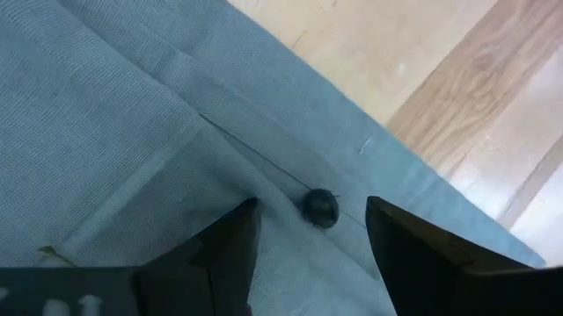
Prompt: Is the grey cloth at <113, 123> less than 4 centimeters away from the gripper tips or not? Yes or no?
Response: no

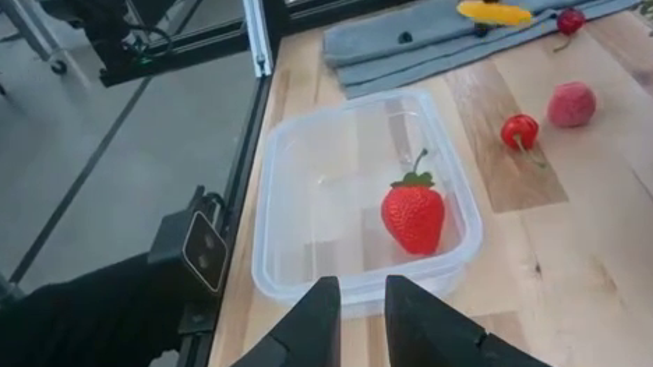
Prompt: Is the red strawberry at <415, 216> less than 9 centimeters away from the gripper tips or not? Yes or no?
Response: no

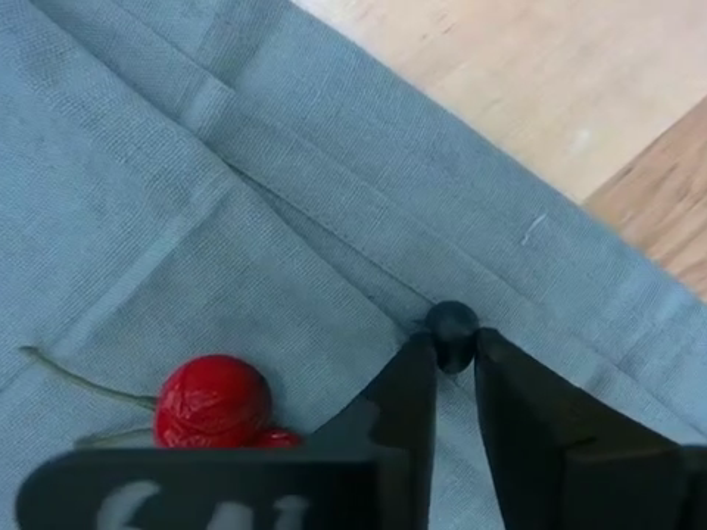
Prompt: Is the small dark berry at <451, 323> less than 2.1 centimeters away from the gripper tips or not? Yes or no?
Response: yes

